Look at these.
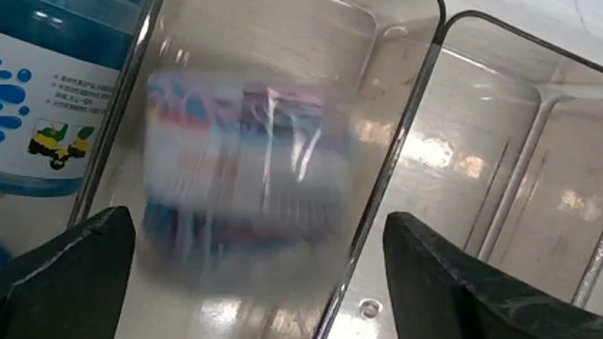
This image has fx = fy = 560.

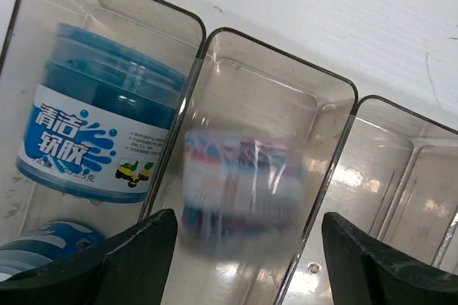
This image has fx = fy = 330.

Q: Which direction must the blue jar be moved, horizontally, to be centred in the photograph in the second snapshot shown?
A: Right.
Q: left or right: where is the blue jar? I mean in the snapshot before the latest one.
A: Left.
